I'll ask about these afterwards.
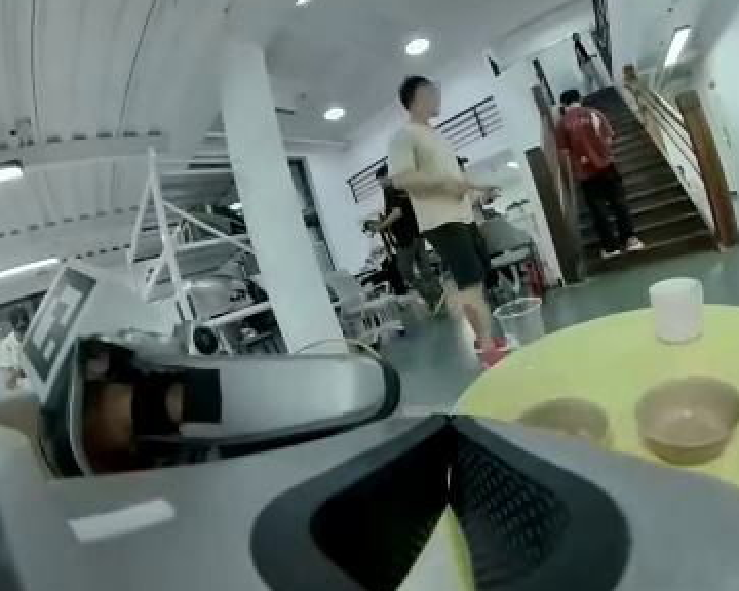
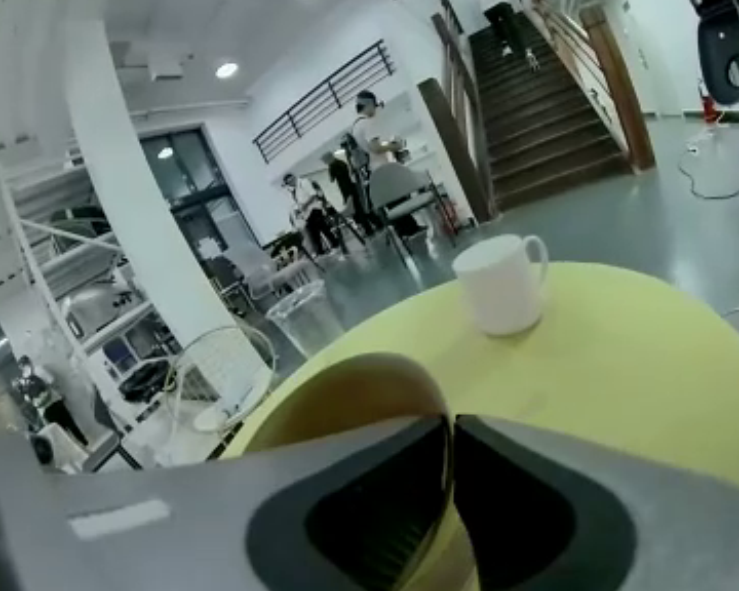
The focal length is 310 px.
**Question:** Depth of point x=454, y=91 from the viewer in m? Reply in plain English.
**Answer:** About 2.68 m.

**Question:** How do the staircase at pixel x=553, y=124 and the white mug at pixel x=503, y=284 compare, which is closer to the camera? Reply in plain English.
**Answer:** Pretty sure it's the white mug.

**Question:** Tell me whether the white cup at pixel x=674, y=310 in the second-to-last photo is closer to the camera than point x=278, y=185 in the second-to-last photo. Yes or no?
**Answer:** yes

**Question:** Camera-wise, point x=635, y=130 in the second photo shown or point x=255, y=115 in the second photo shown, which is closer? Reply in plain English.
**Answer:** The nearer one is point x=635, y=130 in the second photo shown.

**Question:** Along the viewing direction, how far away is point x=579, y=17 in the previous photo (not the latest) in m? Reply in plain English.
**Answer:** It's 4.11 m away.

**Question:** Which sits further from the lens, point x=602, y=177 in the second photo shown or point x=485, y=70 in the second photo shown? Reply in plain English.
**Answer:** It's point x=485, y=70 in the second photo shown.

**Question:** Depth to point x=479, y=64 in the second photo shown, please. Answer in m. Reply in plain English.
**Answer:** It's about 3.85 m away.

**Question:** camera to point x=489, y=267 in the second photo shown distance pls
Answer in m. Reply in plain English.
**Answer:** Approximately 0.29 m.

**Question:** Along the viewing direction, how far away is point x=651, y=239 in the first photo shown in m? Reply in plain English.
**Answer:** Estimated at 1.96 m.

